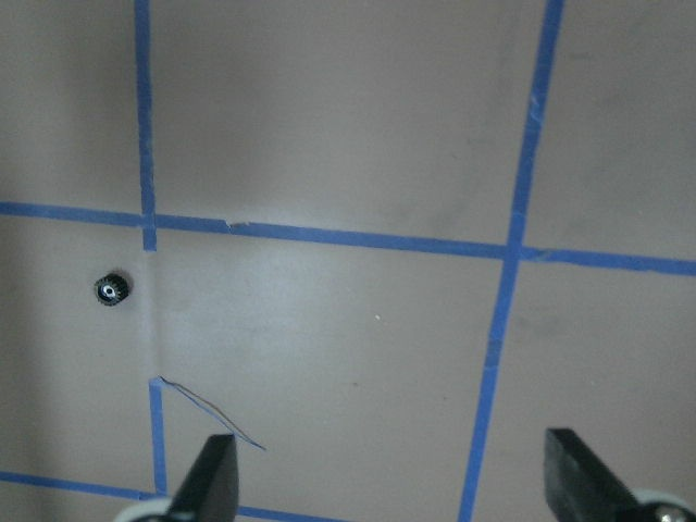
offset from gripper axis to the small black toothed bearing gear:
18.0 cm left, 1.7 cm up
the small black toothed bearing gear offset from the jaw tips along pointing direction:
20.0 cm
